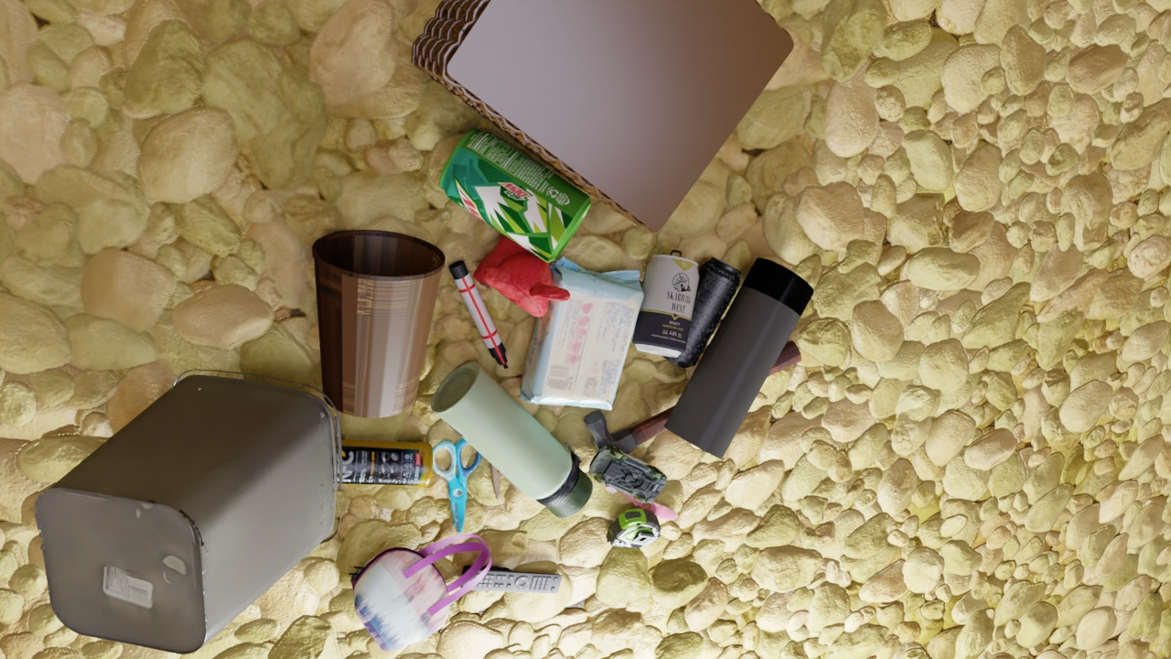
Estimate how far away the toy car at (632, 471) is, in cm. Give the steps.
Edge pixels: (593, 458), (661, 492)
Physical size parallel to the image plane ≈ 9.7 cm
Size in the image = √((661 − 593)² + (492 − 458)²) = 76 px
Focal length ≈ 840 px
Depth = focal length × physical size ÷ size in the image = 840 × 9.7 ÷ 76 = 107.2 cm
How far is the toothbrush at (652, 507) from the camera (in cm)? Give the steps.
Edge pixels: (610, 486), (673, 521)
Physical size parallel to the image plane ≈ 9.8 cm
Size in the image = √((673 − 610)² + (521 − 486)²) = 72 px
Depth = focal length × physical size ÷ size in the image = 840 × 9.8 ÷ 72 = 114.3 cm
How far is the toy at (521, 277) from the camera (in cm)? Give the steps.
Edge pixels: (489, 252), (566, 300)
Physical size parallel to the image plane ≈ 9.9 cm
Size in the image = √((566 − 489)² + (300 − 252)²) = 91 px
Depth = focal length × physical size ÷ size in the image = 840 × 9.9 ÷ 91 = 91.4 cm
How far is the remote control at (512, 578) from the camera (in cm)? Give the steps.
Edge pixels: (477, 583), (559, 587)
Physical size parallel to the image plane ≈ 10.9 cm
Size in the image = √((559 − 477)² + (587 − 583)²) = 82 px
Depth = focal length × physical size ÷ size in the image = 840 × 10.9 ÷ 82 = 111.7 cm
